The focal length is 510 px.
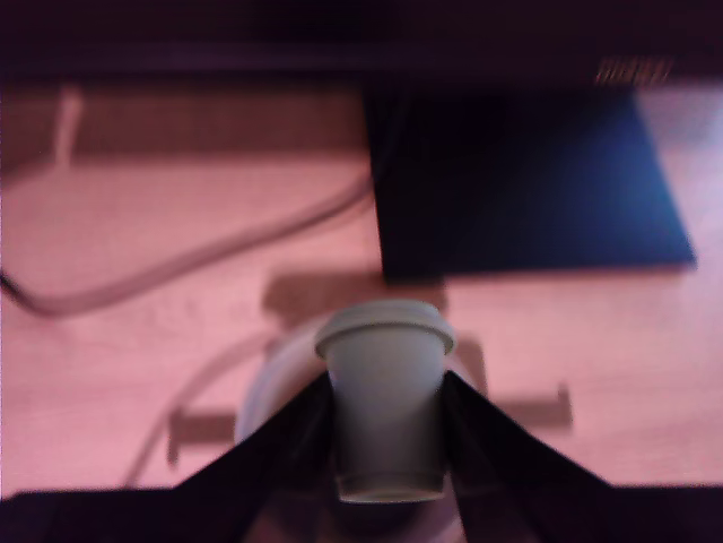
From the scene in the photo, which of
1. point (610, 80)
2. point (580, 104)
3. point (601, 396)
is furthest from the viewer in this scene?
point (580, 104)

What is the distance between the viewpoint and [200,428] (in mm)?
244

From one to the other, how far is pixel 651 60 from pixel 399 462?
18.0 cm

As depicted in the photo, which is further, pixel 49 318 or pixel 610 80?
pixel 49 318

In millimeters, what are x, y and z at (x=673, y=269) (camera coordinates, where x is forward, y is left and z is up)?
(298, -181, 1)

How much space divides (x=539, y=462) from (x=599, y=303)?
0.23 metres

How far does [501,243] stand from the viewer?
0.951 ft

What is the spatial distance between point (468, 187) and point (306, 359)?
0.530 ft

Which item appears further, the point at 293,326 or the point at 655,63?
the point at 293,326

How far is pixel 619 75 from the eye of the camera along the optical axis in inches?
7.91

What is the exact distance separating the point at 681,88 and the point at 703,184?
8.4 cm

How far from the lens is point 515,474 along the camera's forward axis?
3.25 inches

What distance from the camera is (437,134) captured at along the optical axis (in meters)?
0.32

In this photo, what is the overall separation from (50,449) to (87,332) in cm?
5.7

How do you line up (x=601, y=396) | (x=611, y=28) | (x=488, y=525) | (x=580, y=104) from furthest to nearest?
(x=580, y=104) → (x=601, y=396) → (x=611, y=28) → (x=488, y=525)

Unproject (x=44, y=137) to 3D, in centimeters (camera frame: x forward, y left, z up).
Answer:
(31.3, 19.1, 8.1)

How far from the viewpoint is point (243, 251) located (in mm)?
286

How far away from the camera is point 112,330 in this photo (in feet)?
0.86

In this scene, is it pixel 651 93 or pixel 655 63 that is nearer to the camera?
pixel 655 63

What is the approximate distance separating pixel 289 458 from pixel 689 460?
0.24 m

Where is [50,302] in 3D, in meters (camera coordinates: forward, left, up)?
(0.266, 0.160, -0.016)

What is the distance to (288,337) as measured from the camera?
26.6 centimetres

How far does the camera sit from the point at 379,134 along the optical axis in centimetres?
32.1
